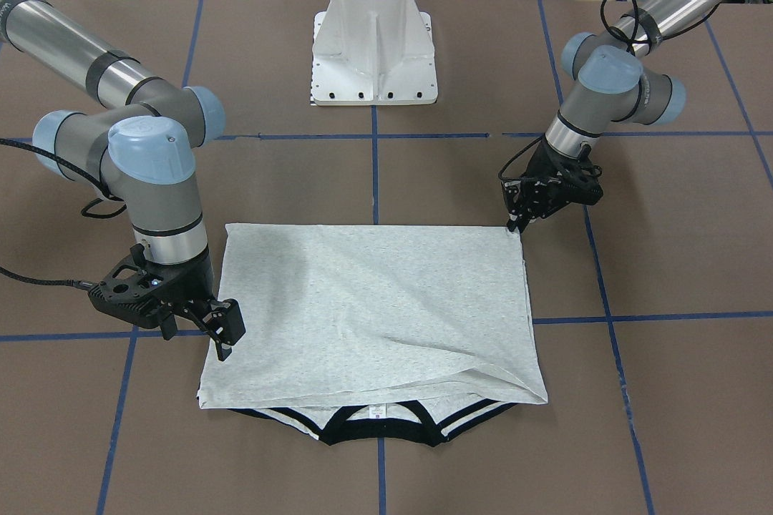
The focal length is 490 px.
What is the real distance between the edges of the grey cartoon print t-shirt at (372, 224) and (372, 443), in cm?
37.0
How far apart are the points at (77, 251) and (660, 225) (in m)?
1.064
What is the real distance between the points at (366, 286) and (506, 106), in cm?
50.3
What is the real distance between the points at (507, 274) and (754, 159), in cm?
60.6
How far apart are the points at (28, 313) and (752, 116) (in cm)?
145.2
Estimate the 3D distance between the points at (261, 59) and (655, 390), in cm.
101.1
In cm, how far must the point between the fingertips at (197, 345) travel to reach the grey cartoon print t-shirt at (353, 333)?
23.5
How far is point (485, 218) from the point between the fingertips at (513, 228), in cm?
5.7
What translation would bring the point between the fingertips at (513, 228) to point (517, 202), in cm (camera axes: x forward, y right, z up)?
-5.6, -0.5, 4.2
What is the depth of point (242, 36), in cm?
109.8
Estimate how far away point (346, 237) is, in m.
0.889
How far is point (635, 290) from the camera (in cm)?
88.3
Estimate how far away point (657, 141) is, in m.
1.021
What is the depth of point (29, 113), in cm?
98.1
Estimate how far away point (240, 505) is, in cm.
71.6
